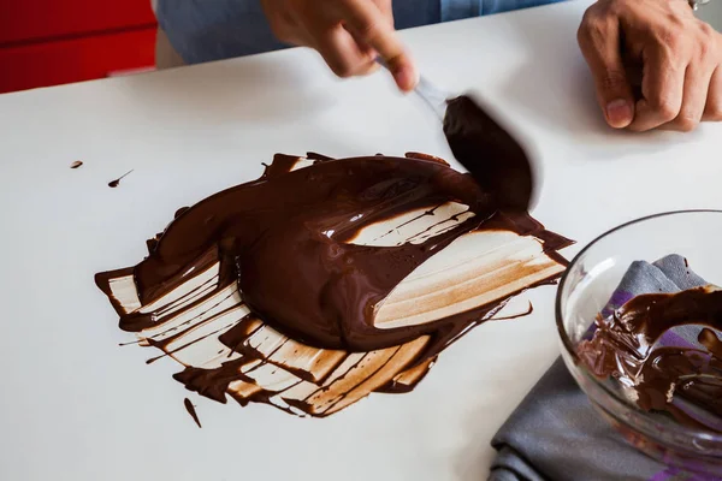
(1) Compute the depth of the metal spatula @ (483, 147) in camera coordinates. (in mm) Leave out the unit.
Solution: 921
